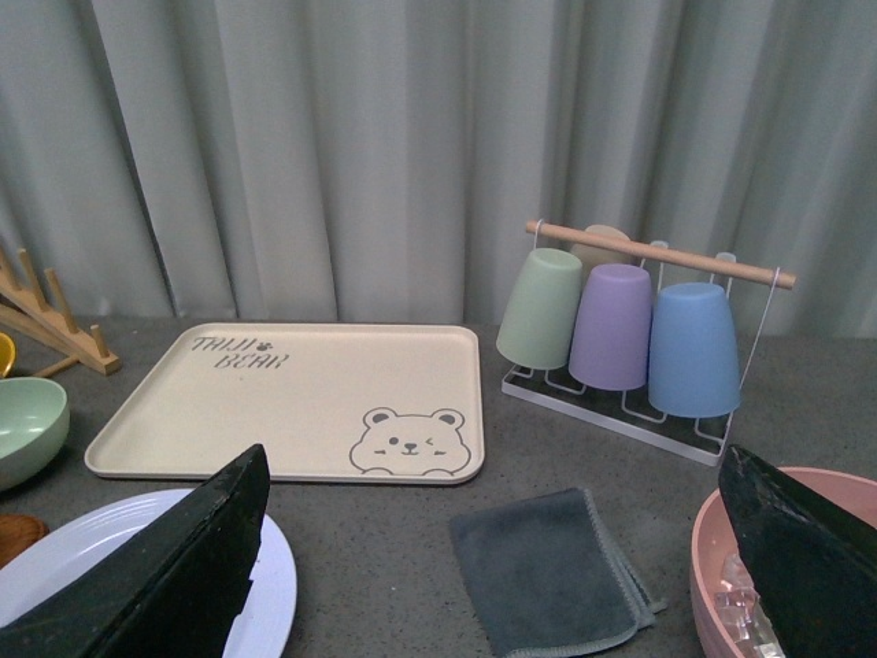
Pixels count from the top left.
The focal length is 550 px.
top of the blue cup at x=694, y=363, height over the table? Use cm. 16.3
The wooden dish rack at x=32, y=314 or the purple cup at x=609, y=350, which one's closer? purple cup
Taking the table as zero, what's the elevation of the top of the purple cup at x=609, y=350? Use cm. 16.2
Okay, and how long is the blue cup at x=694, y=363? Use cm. 11.7
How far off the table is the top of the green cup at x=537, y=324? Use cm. 16.2
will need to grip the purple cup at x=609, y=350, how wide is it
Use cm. 6.7
